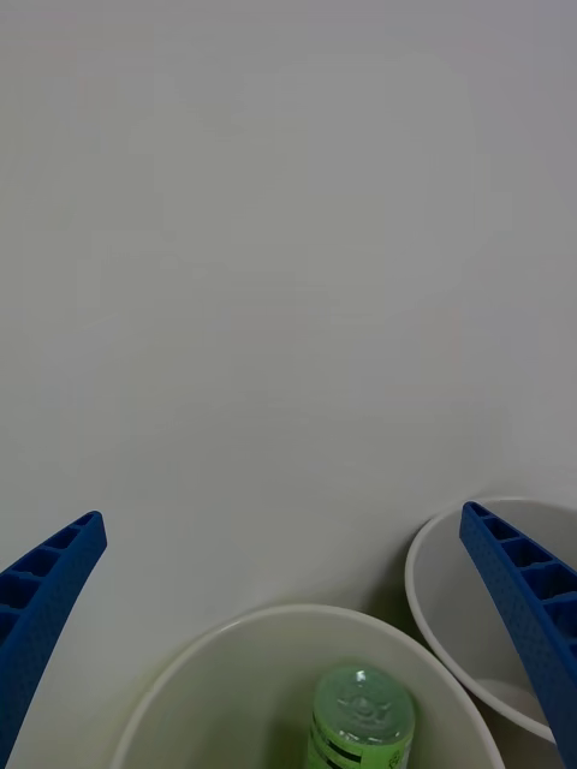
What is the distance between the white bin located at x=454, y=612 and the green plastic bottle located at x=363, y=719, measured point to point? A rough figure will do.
15 cm

